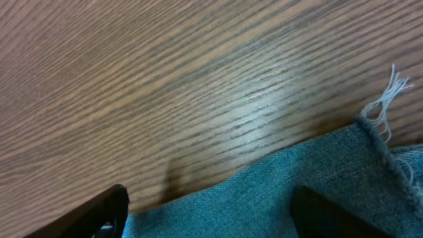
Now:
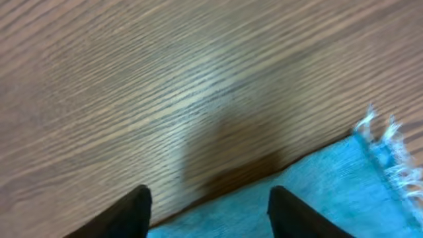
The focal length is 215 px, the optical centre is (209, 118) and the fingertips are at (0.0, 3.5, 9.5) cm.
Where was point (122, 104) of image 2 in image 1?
[88, 87]
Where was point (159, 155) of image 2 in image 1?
[115, 154]
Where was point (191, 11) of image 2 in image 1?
out of view
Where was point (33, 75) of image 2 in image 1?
[20, 58]
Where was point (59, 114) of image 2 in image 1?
[35, 98]
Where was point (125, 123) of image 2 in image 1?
[87, 112]
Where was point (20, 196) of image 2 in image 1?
[1, 180]
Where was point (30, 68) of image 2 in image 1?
[19, 51]
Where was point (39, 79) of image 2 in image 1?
[24, 61]
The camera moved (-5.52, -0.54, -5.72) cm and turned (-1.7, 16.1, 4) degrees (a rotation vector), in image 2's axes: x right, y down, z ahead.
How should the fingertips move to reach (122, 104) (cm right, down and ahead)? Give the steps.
Match in image 1: (88, 87)
Lens distortion: small
Without the rotation = (88, 87) rotated by (1.7, -16.1, -4) degrees = (-13, 85)
Disparity in x = -13 - 122 = -135 px
Pixels from centre = -13 - 209 = -222 px
Depth = (focal length · move right - pixels from centre · move ahead) / disparity = (215 · (-5.52) - (-222) · (-5.72)) / (-135) = (-1186.8 - 1269.84) / (-135) = -2456.64 / (-135) = 18.2 cm
Right of the camera = (x - centre x) · depth / focal length = (122 - 209) · 18.2 / 215 = -7.4 cm
Down from the camera = (y - centre y) · depth / focal length = (104 - 118) · 18.2 / 215 = -1.2 cm
From the fingertips = (right, down, depth) - fingertips = (-7.4, -1.2, 18.2) - (0.0, 3.5, 9.5) = (-7.4, -4.7, 8.7) cm
If I closed now, would that point be between the fingertips? no
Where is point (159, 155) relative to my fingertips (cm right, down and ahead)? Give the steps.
Match in image 1: (115, 154)
Lens distortion: small
Without the rotation = (115, 154) rotated by (1.7, -16.1, -4) degrees = (35, 164)
Disparity in x = 35 - 159 = -124 px
Pixels from centre = 35 - 209 = -174 px
Depth = (focal length · move right - pixels from centre · move ahead) / disparity = (215 · (-5.52) - (-174) · (-5.72)) / (-124) = (-1186.8 - 995.28) / (-124) = -2182.08 / (-124) = 17.6 cm
Right of the camera = (x - centre x) · depth / focal length = (159 - 209) · 17.6 / 215 = -4.1 cm
Down from the camera = (y - centre y) · depth / focal length = (155 - 118) · 17.6 / 215 = 3.0 cm
From the fingertips = (right, down, depth) - fingertips = (-4.1, 3.0, 17.6) - (0.0, 3.5, 9.5) = (-4.1, -0.5, 8.1) cm
If I closed now, would that point be between the fingertips? no
